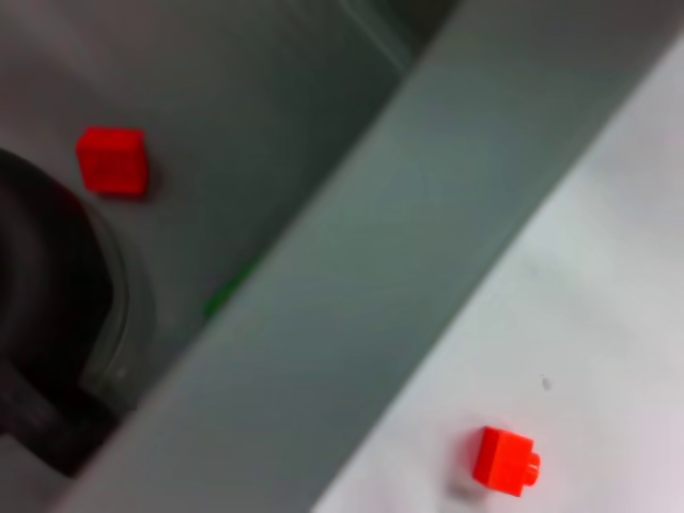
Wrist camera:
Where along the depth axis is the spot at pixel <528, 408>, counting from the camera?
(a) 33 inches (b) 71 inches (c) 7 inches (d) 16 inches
c
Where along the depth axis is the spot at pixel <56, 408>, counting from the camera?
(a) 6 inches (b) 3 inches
a
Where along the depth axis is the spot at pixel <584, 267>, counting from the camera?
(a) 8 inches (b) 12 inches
a
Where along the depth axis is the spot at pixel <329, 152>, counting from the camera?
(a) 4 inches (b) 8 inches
b
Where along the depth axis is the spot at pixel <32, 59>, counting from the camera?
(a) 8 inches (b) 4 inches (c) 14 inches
a
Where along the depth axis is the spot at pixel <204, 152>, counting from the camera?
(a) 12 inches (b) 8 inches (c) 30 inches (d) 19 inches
b
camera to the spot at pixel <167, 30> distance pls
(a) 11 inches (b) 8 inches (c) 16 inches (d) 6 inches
b
